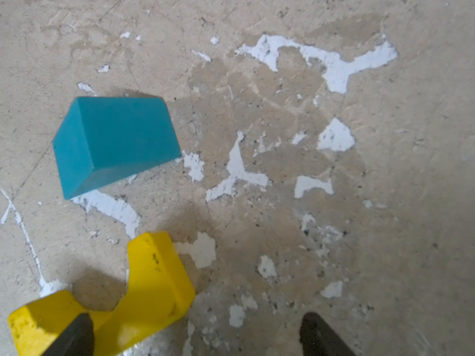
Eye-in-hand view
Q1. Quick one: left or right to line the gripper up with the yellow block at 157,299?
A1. Left.

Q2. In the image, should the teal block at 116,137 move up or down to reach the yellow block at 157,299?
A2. Down.

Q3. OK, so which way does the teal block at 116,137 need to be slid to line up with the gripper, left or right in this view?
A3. Right.

